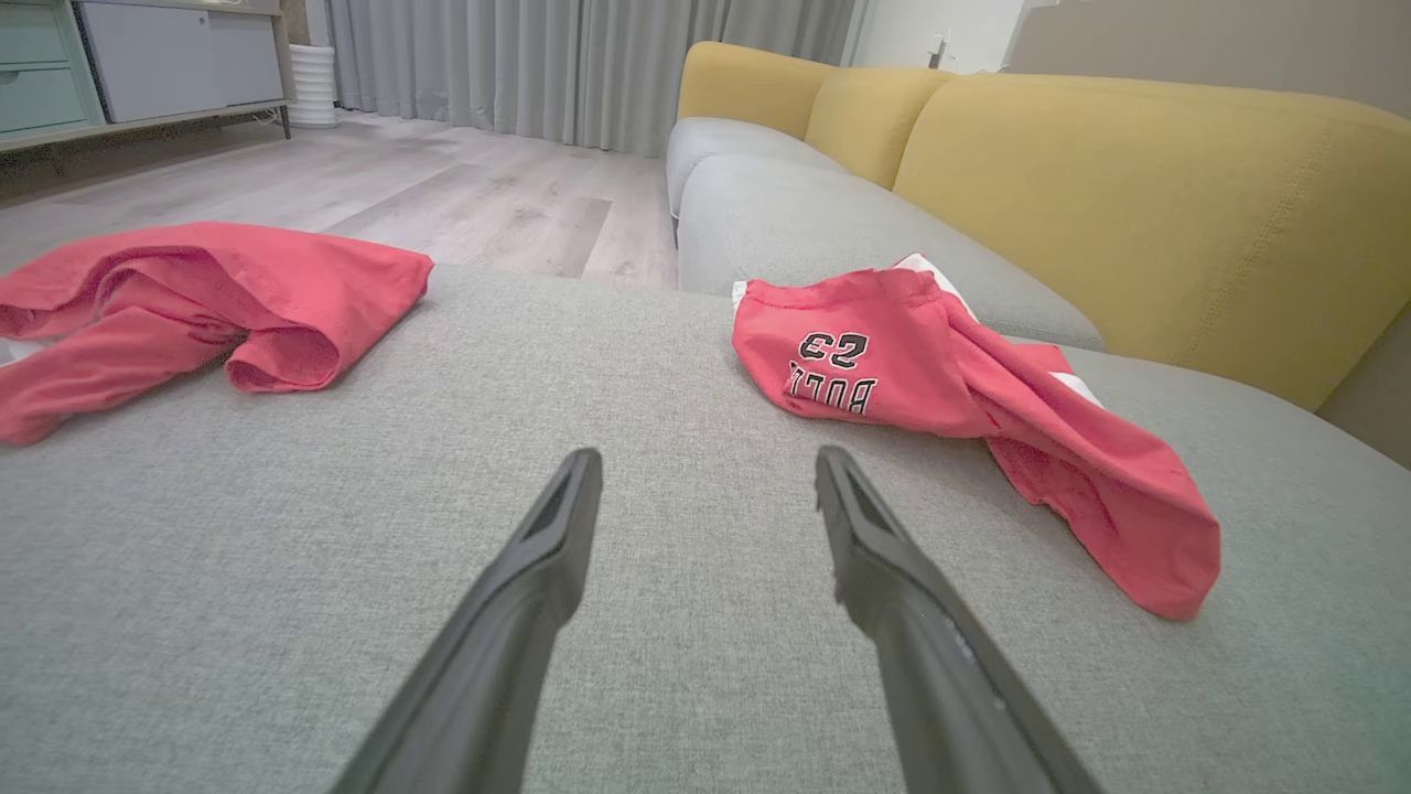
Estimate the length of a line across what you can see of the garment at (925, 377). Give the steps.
Real span ≈ 27.2 cm
Endpoints: (750, 281), (1218, 539)
Apparent span = sqrt((1218 - 750)^2 + (539 - 281)^2) = 534 px
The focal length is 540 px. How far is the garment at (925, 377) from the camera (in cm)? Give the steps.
Distance = focal length * real span / apparent span = 540 * 27.2 / 534 = 27.5 cm
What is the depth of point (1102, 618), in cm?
22.8
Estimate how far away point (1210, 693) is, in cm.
20.9
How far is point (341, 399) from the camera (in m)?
0.263
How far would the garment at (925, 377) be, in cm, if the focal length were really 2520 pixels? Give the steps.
Distance = focal length * real span / apparent span = 2520 * 27.2 / 534 = 128.4 cm
